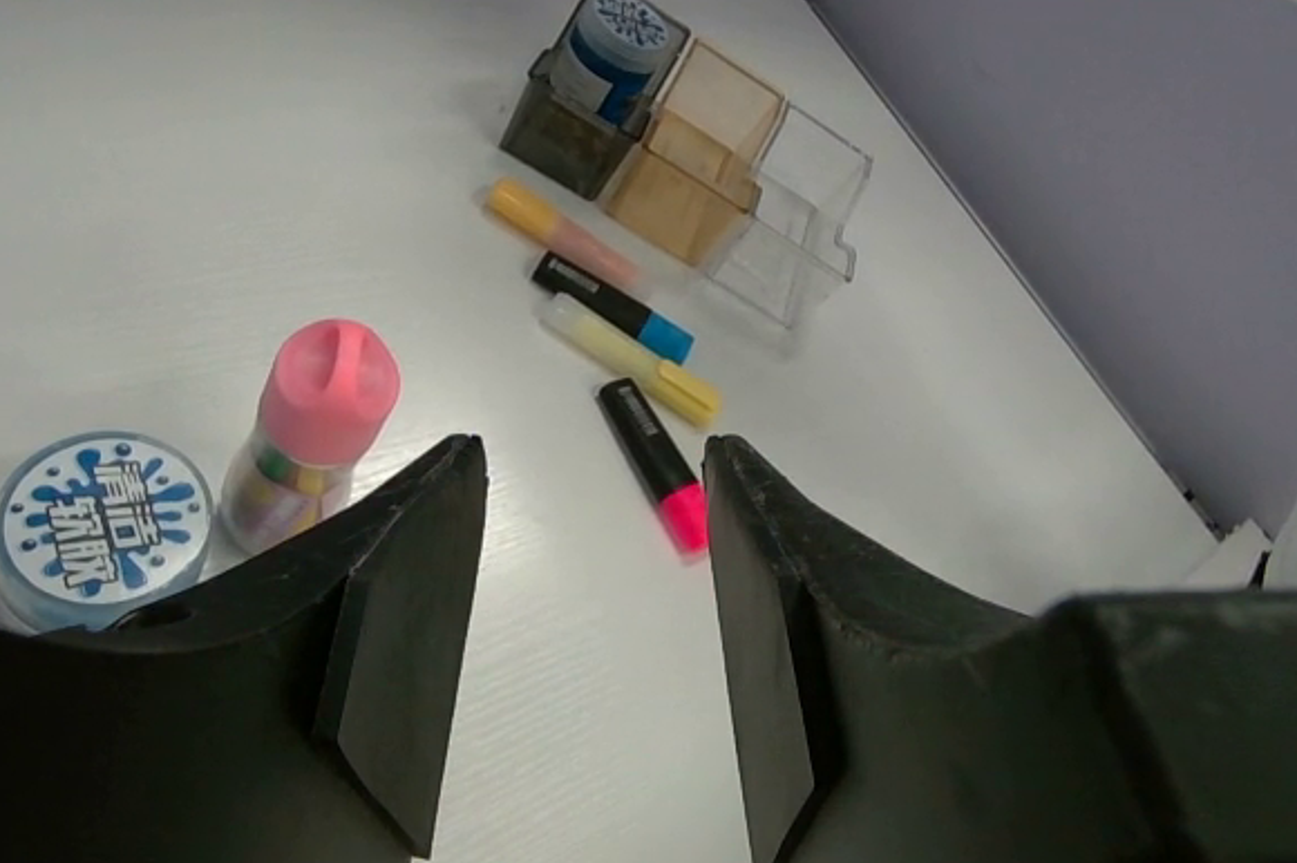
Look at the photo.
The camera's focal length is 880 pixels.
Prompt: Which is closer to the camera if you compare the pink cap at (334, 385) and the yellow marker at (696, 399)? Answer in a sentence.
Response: Of the pink cap at (334, 385) and the yellow marker at (696, 399), the lower depth value goes to the pink cap.

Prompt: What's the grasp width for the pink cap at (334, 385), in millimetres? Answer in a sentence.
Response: A gripper closing on the pink cap at (334, 385) needs an opening of about 39 millimetres.

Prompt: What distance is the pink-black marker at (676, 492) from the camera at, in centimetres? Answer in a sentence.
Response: Looking through the camera, the pink-black marker at (676, 492) is about 46.7 centimetres away.

